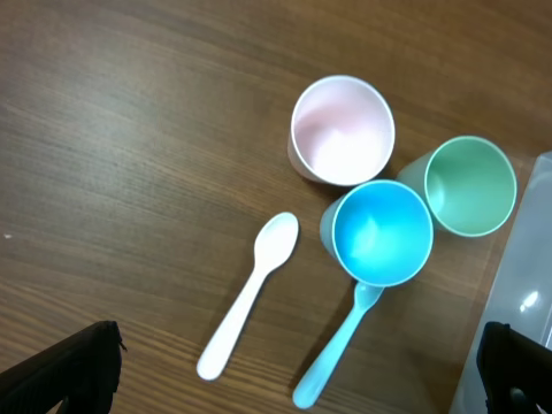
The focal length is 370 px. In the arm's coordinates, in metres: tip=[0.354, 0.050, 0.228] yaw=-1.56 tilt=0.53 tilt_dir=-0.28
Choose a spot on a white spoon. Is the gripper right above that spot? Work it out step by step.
White spoon: pixel (274, 240)
Spot straight below the gripper: (255, 259)
Error right in the image ≈ 0.016 m
Error up in the image ≈ 0.016 m
Image right, in the arm's axes = (cos(yaw), sin(yaw)) = (cos(-1.56), sin(-1.56)) = (0.011, -1.000)
Image up, in the arm's axes = (-sin(yaw), cos(yaw)) = (1.000, 0.011)
Move = error right · image right + error up · image up = 0.016 · (0.011, -1.000) + 0.016 · (1.000, 0.011) = (0.016, -0.016) m
Target = tip + move = (0.354, 0.050) + (0.016, -0.016) = (0.370, 0.034) m
Distance to move = √(0.016² + (-0.016)²) = 0.023 m
Lined up (within 0.02 m)? 0.023 ≥ 0.02, so no
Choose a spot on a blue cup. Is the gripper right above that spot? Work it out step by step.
Blue cup: pixel (376, 229)
Spot straight below the gripper: (255, 259)
Error right in the image ≈ 0.109 m
Error up in the image ≈ 0.027 m
Image right, in the arm's axes = (cos(yaw), sin(yaw)) = (cos(-1.56), sin(-1.56)) = (0.011, -1.000)
Image up, in the arm's axes = (-sin(yaw), cos(yaw)) = (1.000, 0.011)
Move = error right · image right + error up · image up = 0.109 · (0.011, -1.000) + 0.027 · (1.000, 0.011) = (0.028, -0.109) m
Target = tip + move = (0.354, 0.050) + (0.028, -0.109) = (0.382, -0.059) m
Distance to move = √(0.028² + (-0.109)²) = 0.113 m
Lined up (within 0.02 m)? 0.113 ≥ 0.02, so no
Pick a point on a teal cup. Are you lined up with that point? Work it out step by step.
Teal cup: pixel (460, 177)
Spot straight below the gripper: (255, 259)
Error right in the image ≈ 0.184 m
Error up in the image ≈ 0.075 m
Image right, in the arm's axes = (cos(yaw), sin(yaw)) = (cos(-1.56), sin(-1.56)) = (0.011, -1.000)
Image up, in the arm's axes = (-sin(yaw), cos(yaw)) = (1.000, 0.011)
Move = error right · image right + error up · image up = 0.184 · (0.011, -1.000) + 0.075 · (1.000, 0.011) = (0.077, -0.183) m
Target = tip + move = (0.354, 0.050) + (0.077, -0.183) = (0.431, -0.133) m
Distance to move = √(0.077² + (-0.183)²) = 0.199 m
Lined up (within 0.02 m)? 0.199 ≥ 0.02, so no
